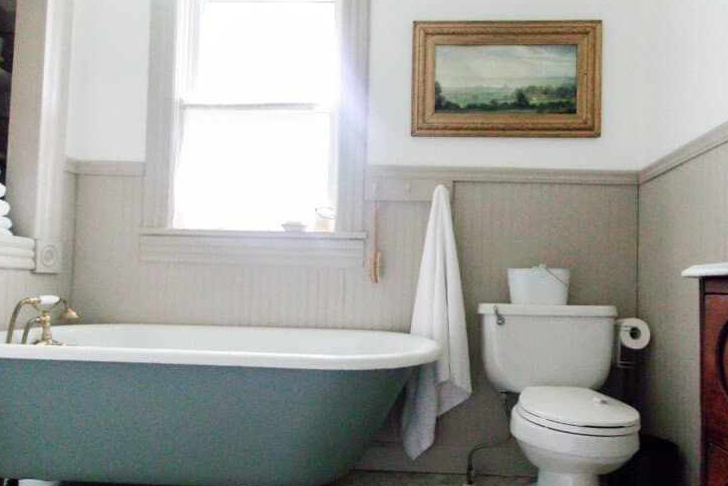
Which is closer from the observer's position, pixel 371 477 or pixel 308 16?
pixel 371 477

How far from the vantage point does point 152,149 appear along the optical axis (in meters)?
2.11

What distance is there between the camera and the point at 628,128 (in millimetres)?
1861

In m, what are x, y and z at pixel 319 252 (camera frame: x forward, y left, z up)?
(1.96, 0.18, -0.05)

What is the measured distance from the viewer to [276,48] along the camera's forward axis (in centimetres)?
222

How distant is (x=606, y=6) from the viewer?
192cm

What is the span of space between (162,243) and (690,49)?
7.19ft

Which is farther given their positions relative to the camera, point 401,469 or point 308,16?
point 308,16

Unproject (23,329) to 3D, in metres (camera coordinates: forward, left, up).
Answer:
(1.73, 1.21, -0.32)

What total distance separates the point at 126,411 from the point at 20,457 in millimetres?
367

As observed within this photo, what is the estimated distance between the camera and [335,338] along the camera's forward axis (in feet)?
5.96

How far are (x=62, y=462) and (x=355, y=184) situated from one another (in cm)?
137

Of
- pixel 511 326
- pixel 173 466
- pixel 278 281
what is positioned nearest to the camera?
pixel 173 466

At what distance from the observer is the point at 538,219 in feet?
6.12

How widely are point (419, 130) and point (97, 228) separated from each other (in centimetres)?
148

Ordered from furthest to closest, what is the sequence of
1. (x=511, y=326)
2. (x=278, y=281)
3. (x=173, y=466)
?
1. (x=278, y=281)
2. (x=511, y=326)
3. (x=173, y=466)

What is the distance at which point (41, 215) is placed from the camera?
1.95 metres

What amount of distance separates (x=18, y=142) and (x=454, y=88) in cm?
178

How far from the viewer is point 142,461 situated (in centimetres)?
133

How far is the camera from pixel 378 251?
1.91m

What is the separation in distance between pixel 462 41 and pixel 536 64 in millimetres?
330

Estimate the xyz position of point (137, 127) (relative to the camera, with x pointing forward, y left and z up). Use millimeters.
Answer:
(2140, 990, 503)

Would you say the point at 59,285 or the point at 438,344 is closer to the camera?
the point at 438,344
